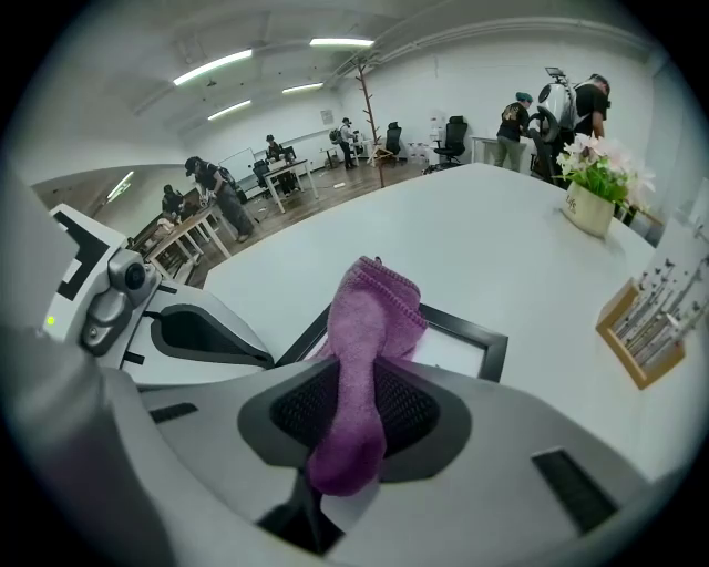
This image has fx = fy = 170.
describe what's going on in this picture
a gripper holds a fuzzy purple piece of fabric over a white table while people work at other tables in the room behind.
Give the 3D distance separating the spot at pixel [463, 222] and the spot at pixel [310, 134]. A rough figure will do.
roughly 6831 millimetres
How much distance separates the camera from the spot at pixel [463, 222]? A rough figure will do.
roughly 242 millimetres
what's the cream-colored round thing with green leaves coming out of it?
a flower pot or vase
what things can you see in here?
there's a purple cloth item in a gripper, a black frame, a vase of flowers, a wooden holder, white tables, office chairs and several people.
